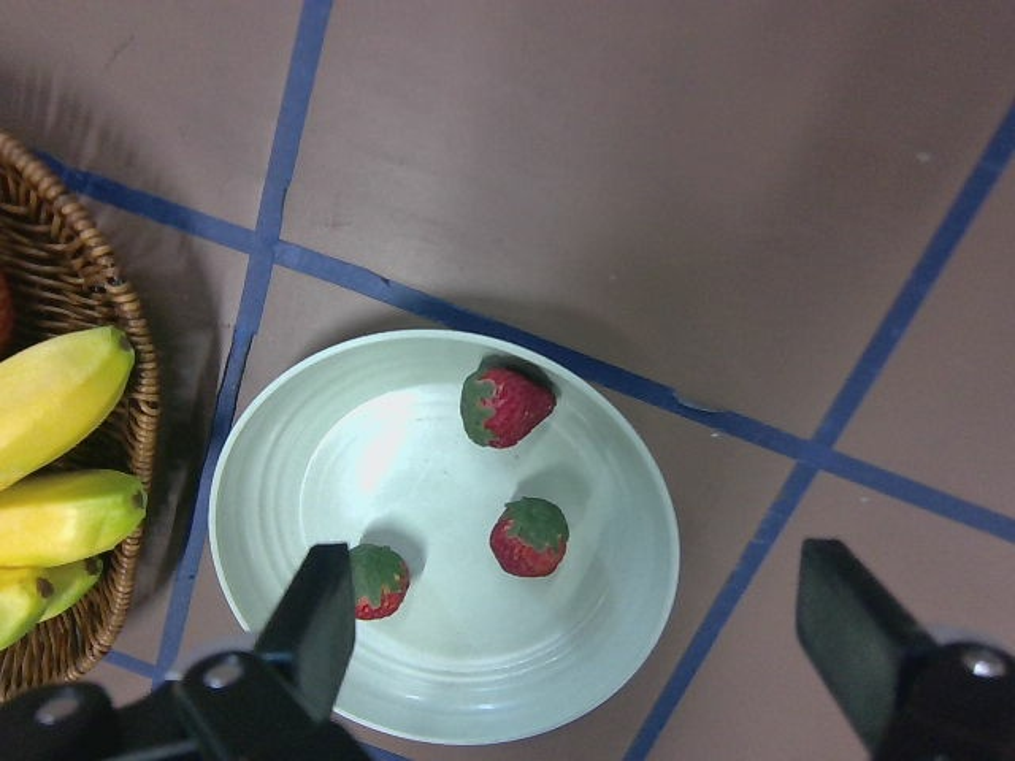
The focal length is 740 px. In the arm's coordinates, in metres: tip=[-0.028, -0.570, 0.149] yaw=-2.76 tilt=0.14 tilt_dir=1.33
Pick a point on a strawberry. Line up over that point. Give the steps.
Strawberry: at (530, 535)
Spot straight below the gripper: (585, 378)
Offset right in the image ≈ -0.021 m
Offset up in the image ≈ -0.064 m
Image right, in the arm's axes = (cos(yaw), sin(yaw)) = (cos(-2.76), sin(-2.76)) = (-0.928, -0.372)
Image up, in the arm's axes = (-sin(yaw), cos(yaw)) = (0.372, -0.928)
Move = offset right × image right + offset up × image up = -0.021 × (-0.928, -0.372) + (-0.064) × (0.372, -0.928) = (-0.004, 0.067) m
New position = tip + move = (-0.028, -0.570) + (-0.004, 0.067) = (-0.032, -0.503) m
Distance to move = √((-0.004)² + 0.067²) = 0.067 m
Lined up to begin with (within 0.02 m)? 0.067 ≥ 0.02, so no
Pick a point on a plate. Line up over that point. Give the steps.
Plate: at (354, 452)
Spot straight below the gripper: (585, 378)
Offset right in the image ≈ -0.097 m
Offset up in the image ≈ -0.041 m
Image right, in the arm's axes = (cos(yaw), sin(yaw)) = (cos(-2.76), sin(-2.76)) = (-0.928, -0.372)
Image up, in the arm's axes = (-sin(yaw), cos(yaw)) = (0.372, -0.928)
Move = offset right × image right + offset up × image up = -0.097 × (-0.928, -0.372) + (-0.041) × (0.372, -0.928) = (0.075, 0.074) m
New position = tip + move = (-0.028, -0.570) + (0.075, 0.074) = (0.047, -0.496) m
Distance to move = √(0.075² + 0.074²) = 0.105 m
Lined up to begin with (within 0.02 m)? 0.105 ≥ 0.02, so no
